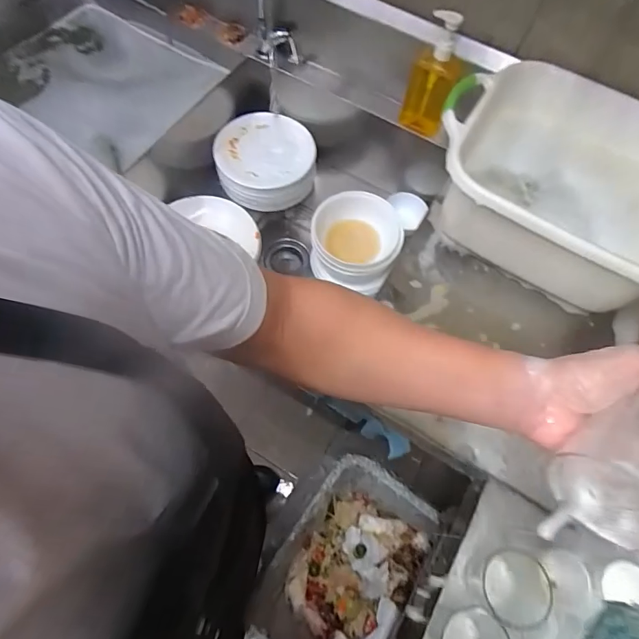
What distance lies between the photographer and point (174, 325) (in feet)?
0.915

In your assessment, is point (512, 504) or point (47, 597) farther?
point (512, 504)

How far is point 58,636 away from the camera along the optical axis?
18.1 cm

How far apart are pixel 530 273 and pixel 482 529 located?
415mm

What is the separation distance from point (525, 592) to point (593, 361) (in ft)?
1.259

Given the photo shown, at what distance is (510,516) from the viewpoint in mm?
589

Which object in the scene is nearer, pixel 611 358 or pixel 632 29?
pixel 611 358

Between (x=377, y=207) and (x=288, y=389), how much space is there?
0.809 metres

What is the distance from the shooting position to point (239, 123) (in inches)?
40.45

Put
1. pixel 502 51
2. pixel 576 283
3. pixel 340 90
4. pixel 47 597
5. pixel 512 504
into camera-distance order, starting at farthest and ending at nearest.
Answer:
pixel 340 90, pixel 502 51, pixel 576 283, pixel 512 504, pixel 47 597

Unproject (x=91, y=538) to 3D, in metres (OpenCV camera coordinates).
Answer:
(-0.109, 0.104, 0.199)

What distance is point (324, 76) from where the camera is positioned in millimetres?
959

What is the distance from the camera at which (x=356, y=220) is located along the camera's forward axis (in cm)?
92.5

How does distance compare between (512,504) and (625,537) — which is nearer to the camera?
(625,537)

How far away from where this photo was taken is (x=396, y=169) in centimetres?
106.6

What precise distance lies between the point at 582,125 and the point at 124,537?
0.895 metres

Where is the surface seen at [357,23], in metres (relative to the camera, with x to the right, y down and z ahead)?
(0.077, -0.599, 0.846)

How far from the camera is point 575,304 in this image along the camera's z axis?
707 mm

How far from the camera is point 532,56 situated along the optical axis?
758 millimetres

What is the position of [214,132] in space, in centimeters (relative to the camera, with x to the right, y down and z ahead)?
(-26.2, -46.5, 103.8)

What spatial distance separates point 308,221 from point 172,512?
3.008ft

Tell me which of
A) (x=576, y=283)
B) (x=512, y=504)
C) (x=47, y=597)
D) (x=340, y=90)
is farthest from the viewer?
(x=340, y=90)

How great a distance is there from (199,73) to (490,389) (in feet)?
3.515
